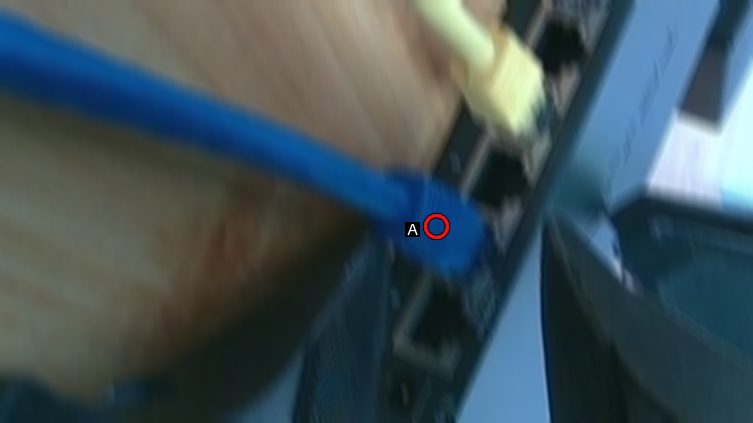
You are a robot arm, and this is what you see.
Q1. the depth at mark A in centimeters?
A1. Approx. 13.4 centimeters

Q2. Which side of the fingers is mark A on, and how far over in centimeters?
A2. Left 0.4 centimeters

